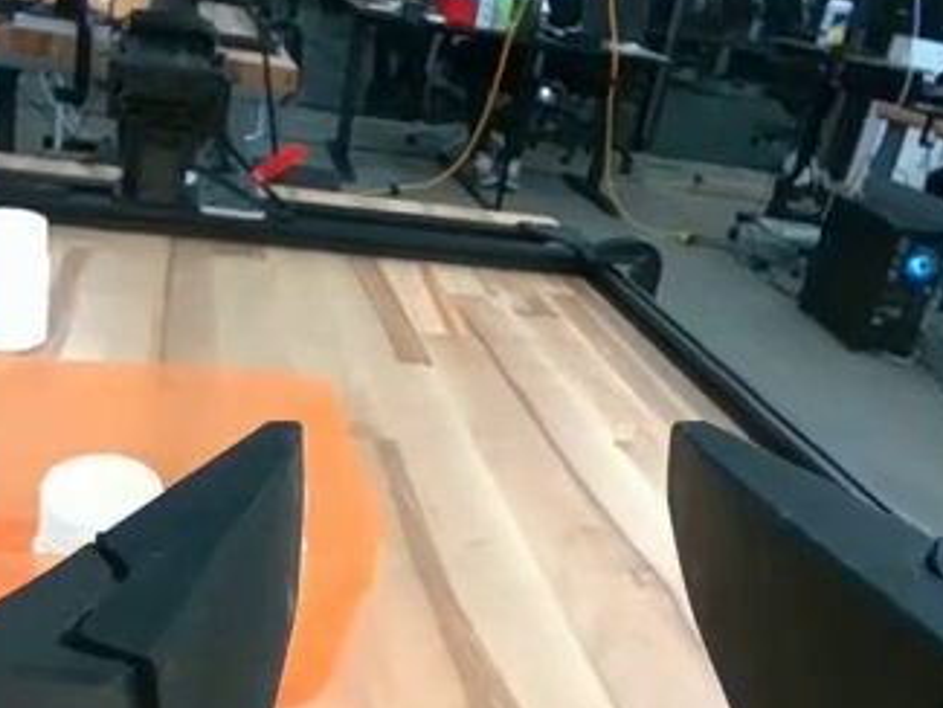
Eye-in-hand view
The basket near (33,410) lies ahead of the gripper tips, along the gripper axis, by 23.6 centimetres.
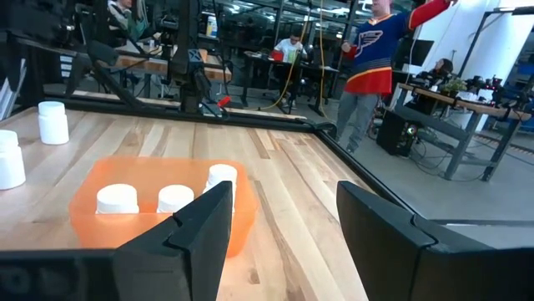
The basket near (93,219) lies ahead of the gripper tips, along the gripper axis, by 11.1 centimetres.
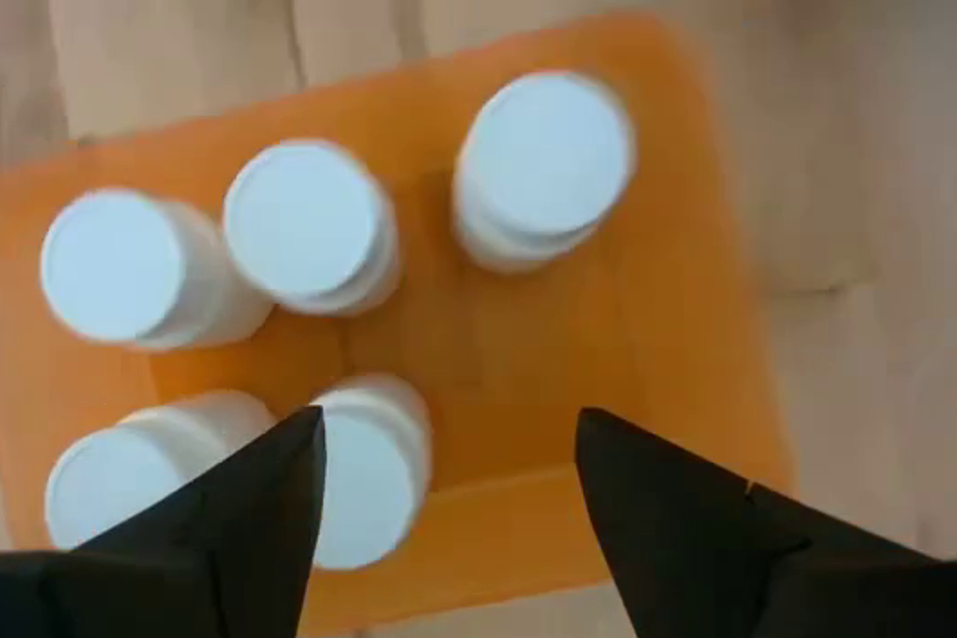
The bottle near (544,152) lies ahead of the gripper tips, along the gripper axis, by 3.7 centimetres.
